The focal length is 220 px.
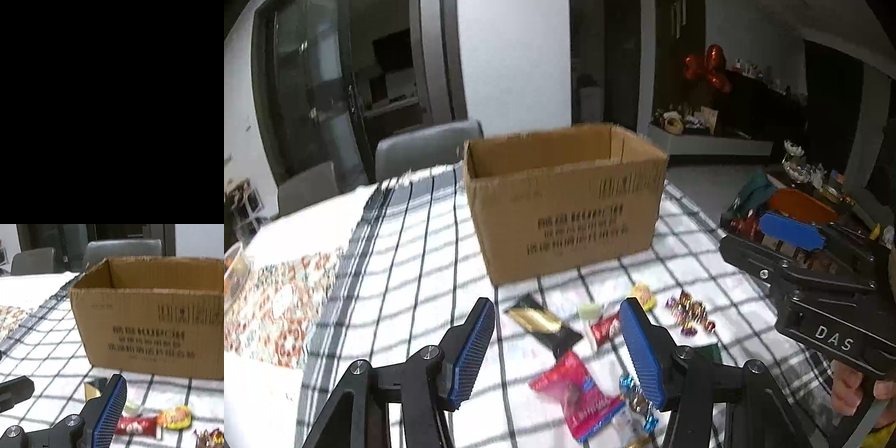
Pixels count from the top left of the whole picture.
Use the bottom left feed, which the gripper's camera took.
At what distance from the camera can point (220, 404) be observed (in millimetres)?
269

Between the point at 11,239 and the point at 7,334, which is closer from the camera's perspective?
the point at 7,334

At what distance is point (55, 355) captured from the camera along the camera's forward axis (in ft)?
1.46

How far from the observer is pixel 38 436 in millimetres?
80

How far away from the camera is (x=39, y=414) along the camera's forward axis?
32.6 cm

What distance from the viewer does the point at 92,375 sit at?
1.242 feet

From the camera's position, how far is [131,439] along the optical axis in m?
0.26

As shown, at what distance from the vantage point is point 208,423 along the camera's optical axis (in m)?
0.25

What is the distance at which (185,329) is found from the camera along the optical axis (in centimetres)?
26.5

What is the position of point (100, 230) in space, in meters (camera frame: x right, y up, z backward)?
(-0.289, 1.818, -3.500)

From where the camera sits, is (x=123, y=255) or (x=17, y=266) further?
(x=17, y=266)

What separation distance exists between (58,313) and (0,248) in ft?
6.67

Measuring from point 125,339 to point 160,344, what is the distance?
0.168 feet

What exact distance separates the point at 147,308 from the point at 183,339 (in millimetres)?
64

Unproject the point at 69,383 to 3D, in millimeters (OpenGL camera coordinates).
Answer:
(-78, -82, -373)

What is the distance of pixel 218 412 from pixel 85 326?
0.763 ft

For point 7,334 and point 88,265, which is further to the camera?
point 88,265

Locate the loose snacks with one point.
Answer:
(174, 416)
